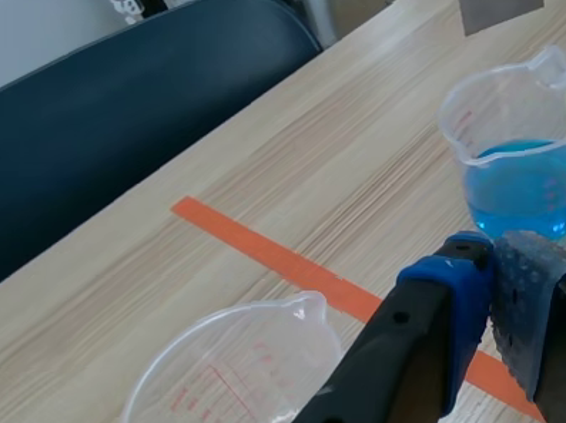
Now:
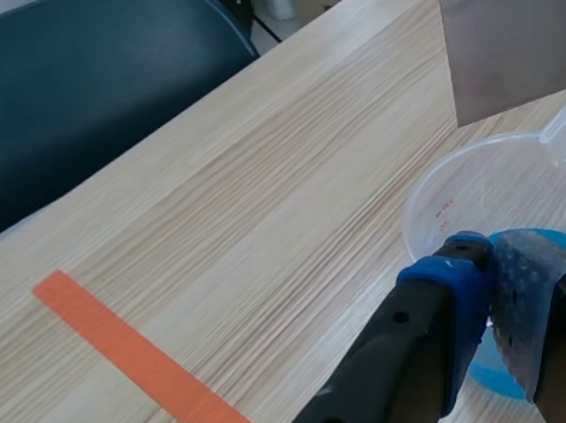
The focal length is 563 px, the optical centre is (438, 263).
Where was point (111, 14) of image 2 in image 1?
[214, 21]
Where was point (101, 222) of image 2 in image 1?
[215, 165]
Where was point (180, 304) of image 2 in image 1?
[278, 210]
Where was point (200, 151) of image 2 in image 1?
[284, 116]
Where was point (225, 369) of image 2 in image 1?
[314, 245]
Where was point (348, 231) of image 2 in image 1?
[398, 160]
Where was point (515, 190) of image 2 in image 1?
[514, 106]
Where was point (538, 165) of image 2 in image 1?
[528, 87]
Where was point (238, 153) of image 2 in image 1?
[313, 115]
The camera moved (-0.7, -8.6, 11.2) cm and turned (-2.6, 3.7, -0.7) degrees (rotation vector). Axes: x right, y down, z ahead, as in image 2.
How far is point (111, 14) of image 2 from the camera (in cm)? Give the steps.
In image 1: (214, 21)
Lens distortion: small
Without the rotation = (214, 21) rotated by (2.6, -3.7, 0.7) degrees = (169, -21)
Parallax in x = 169 − 111 = 58 px
Pixels from centre = 169 − 438 = -269 px
Depth = (focal length × move right − pixels from centre × move ahead) ÷ parallax = (563 × (-0.7) − (-269) × 11.2) ÷ 58 = (-394.1 − (-3012.8)) ÷ 58 = 2618.7 ÷ 58 = 45.1 cm
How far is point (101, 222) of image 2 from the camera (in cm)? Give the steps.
In image 1: (215, 165)
Lens distortion: small
Without the rotation = (215, 165) rotated by (2.6, -3.7, 0.7) degrees = (171, 132)
Parallax in y = 132 − 222 = -90 px
Pixels from centre = 132 − 263 = -131 px
Depth = (focal length × move down − pixels from centre × move ahead) ÷ parallax = (563 × (-8.6) − (-131) × 11.2) ÷ (-90) = (-4841.8 − (-1467.2)) ÷ (-90) = -3374.6 ÷ (-90) = 37.5 cm
